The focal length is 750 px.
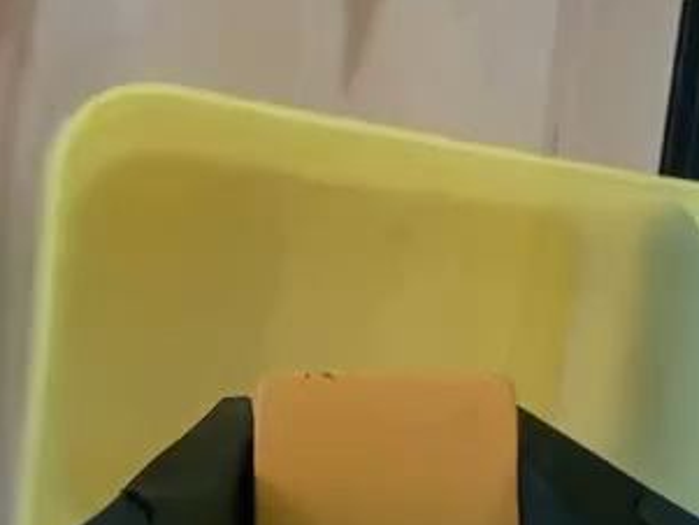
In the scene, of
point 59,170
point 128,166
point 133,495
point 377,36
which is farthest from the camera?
point 377,36

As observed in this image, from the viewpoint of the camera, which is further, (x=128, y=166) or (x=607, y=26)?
(x=607, y=26)

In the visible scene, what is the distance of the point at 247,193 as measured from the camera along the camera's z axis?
0.727 ft

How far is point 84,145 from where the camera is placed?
0.479 ft

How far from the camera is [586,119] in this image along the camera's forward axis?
266 millimetres

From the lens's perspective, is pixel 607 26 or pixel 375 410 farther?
pixel 607 26

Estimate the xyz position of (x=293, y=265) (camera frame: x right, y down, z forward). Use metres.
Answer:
(-0.017, 0.001, 0.229)

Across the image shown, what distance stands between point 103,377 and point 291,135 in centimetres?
9.5

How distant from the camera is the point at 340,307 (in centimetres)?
23.6

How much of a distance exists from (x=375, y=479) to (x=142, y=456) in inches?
5.93

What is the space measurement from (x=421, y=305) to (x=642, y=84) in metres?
0.113

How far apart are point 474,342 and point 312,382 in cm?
17.6

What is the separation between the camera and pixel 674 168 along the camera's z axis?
28.2 cm

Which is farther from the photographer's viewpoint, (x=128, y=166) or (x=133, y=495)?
(x=128, y=166)

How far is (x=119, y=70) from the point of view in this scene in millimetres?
205

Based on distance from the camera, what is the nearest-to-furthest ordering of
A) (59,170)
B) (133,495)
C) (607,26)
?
(133,495) → (59,170) → (607,26)

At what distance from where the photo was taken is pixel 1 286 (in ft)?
0.649

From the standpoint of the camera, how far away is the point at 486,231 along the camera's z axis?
25.3cm

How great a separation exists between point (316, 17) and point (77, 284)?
10.4cm

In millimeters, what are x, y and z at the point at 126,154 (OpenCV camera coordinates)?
(-62, -30, 207)

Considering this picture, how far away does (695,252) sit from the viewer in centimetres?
22.5

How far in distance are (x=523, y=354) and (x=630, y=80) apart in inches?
4.02

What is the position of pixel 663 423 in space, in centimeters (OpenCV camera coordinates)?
(9.8, 5.1, 24.1)
